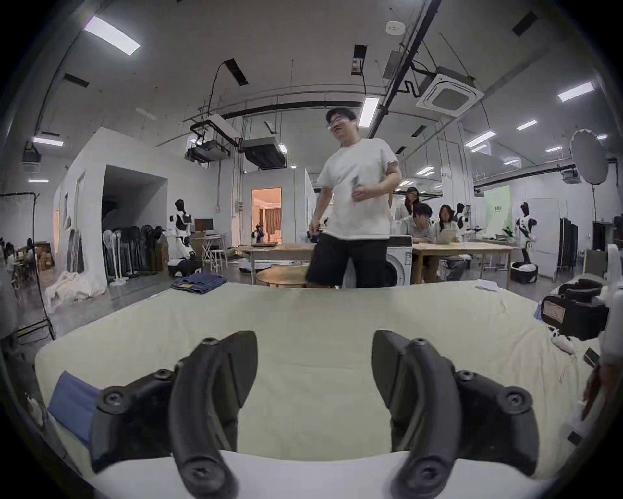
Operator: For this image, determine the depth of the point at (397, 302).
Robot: 0.75 meters
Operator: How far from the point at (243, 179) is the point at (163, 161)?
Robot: 3.13 meters
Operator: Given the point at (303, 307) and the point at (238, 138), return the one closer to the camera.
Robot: The point at (303, 307)
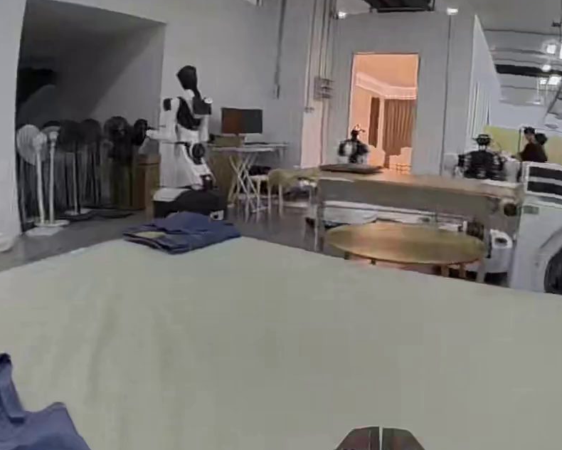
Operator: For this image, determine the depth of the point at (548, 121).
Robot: 6.89 meters
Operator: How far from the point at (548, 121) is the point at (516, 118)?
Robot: 0.71 meters
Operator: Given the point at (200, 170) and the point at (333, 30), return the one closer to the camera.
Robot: The point at (200, 170)
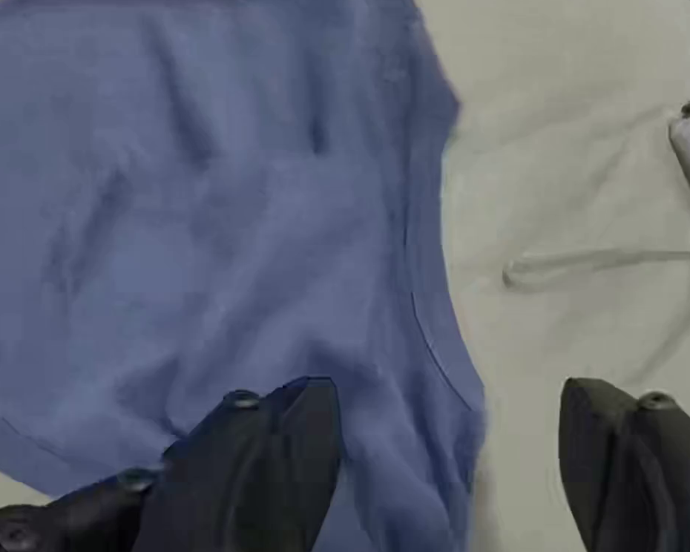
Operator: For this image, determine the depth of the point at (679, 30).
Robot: 0.38 meters
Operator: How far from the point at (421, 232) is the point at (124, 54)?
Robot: 0.28 meters
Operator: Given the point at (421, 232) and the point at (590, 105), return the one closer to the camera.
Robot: The point at (421, 232)
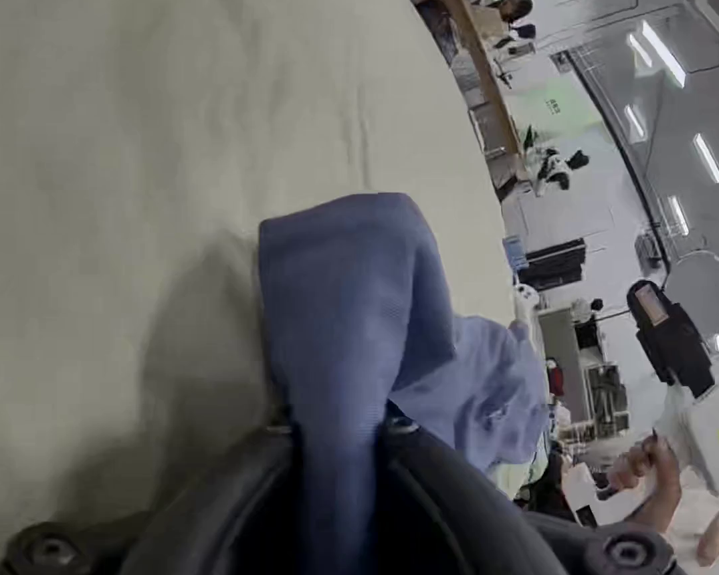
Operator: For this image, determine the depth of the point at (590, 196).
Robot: 4.63 meters
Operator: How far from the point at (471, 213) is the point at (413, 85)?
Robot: 0.21 meters
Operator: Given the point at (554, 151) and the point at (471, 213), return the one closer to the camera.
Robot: The point at (471, 213)
